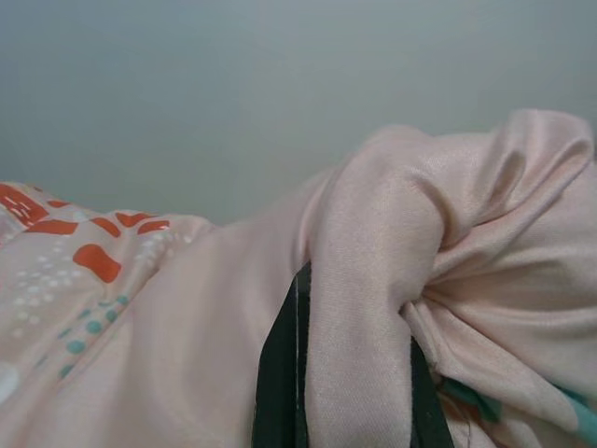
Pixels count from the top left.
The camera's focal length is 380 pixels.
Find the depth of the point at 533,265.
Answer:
91 millimetres
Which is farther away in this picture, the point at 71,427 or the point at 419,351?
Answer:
the point at 71,427
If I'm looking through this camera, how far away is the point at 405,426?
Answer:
61 millimetres
